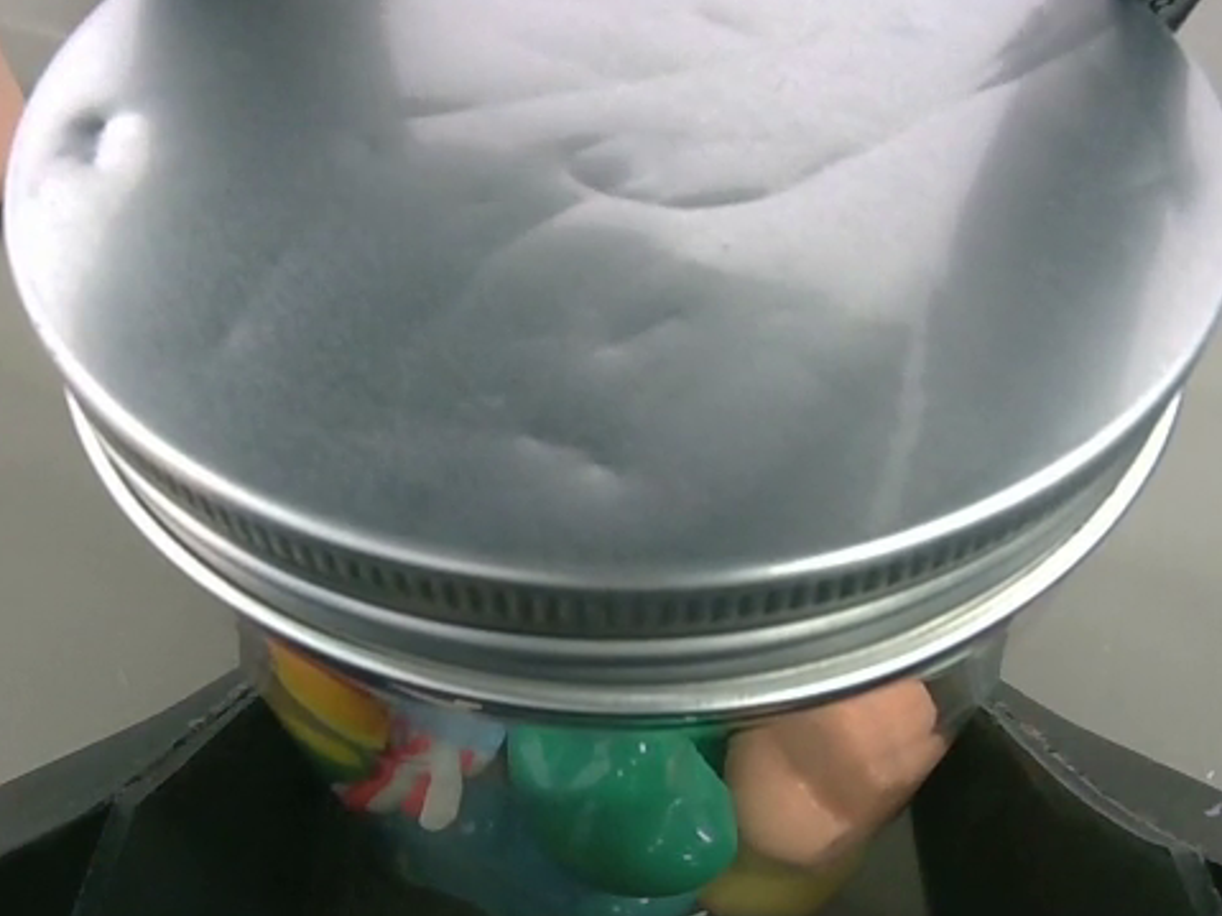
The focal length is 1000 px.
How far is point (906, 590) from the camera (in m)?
0.06
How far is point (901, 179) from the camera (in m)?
0.07
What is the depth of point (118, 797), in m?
0.09
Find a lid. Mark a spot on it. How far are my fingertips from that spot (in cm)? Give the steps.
Where the fingertips would meet: pixel (613, 666), depth: about 14.9 cm
Lid: pixel (585, 317), depth: about 6.4 cm
Ahead = object depth - fingertip depth = 6.4 - 14.9 = -8.5 cm
Right of the fingertips: about -0.2 cm
Down from the fingertips: about -3.3 cm
Total distance = sqrt(ahead^2 + right^2 + down^2) = sqrt((-8.5)^2 + (-0.2)^2 + (-3.3)^2) = 9.1 cm
